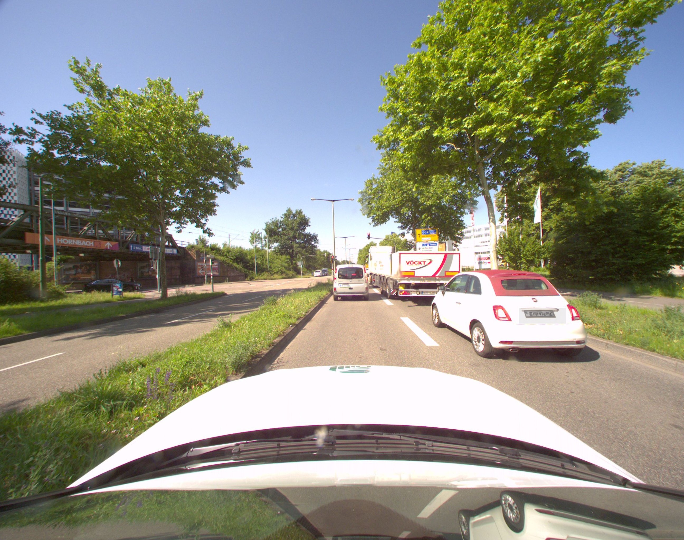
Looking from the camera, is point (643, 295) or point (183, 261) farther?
point (183, 261)

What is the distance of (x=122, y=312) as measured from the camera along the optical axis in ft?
36.5

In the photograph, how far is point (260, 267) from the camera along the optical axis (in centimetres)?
5455

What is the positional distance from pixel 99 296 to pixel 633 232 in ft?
109

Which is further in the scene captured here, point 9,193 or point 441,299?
point 9,193

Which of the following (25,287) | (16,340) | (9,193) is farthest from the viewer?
(25,287)

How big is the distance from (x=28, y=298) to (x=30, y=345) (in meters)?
15.9

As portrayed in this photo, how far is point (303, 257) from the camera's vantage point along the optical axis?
75702 millimetres

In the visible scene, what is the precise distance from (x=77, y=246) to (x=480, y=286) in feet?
130

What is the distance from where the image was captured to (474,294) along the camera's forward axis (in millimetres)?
4817

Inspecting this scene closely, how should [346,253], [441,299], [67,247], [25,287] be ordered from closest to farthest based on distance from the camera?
[441,299]
[25,287]
[67,247]
[346,253]

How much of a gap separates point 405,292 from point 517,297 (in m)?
6.22

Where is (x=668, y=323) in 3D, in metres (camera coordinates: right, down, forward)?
(6.99, 1.18, 5.56)

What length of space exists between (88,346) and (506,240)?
25548 mm

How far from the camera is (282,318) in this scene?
6.74 meters

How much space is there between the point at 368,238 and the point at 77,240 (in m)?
32.4

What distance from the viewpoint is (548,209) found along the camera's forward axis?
153ft

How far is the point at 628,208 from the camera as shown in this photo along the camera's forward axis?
41.5 feet

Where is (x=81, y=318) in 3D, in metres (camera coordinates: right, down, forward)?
(-9.89, 1.85, 9.55)

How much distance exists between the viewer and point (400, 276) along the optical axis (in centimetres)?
1019

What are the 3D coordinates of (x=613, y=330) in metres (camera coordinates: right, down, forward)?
(5.28, 1.20, 5.06)

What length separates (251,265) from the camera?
54.1 meters

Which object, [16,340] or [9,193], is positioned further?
[9,193]
